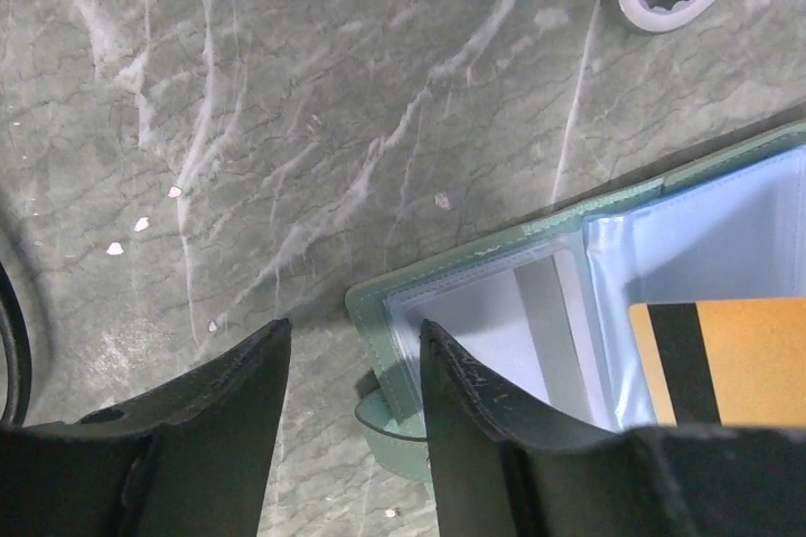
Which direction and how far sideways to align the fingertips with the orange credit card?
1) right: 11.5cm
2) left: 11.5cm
1
